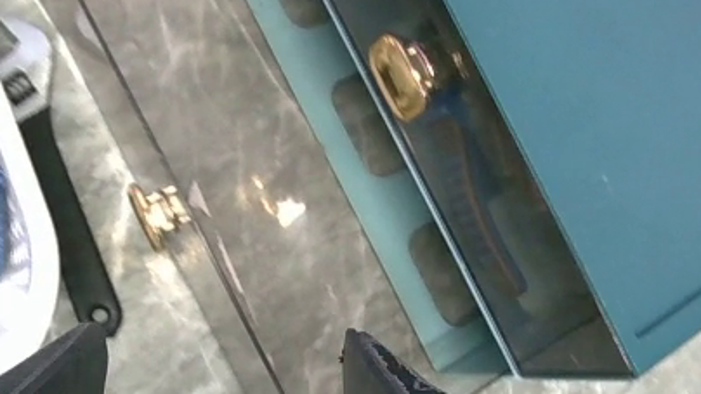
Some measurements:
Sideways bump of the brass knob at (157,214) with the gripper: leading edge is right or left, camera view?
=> left
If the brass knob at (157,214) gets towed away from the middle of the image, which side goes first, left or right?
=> left
